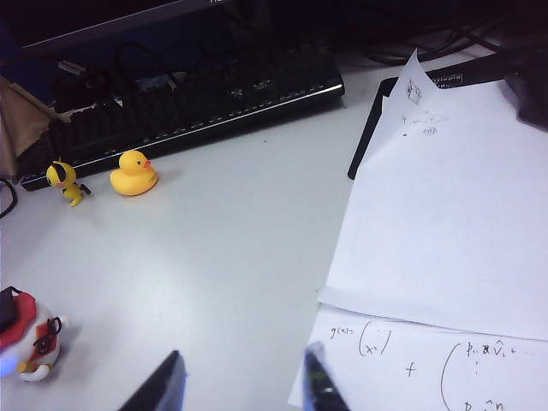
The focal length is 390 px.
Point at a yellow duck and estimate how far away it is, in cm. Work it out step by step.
Position in the image: (135, 177)
Endpoints: (111, 184), (150, 164)
Size in pixels = √((150 − 111)² + (184 − 164)²) = 44 px
True size ≈ 4.8 cm
Depth = focal length × true size / size in pixels = 390 × 4.8 / 44 = 42.5 cm
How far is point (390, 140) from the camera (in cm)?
37.4
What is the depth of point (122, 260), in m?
0.350
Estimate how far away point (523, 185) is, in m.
0.287
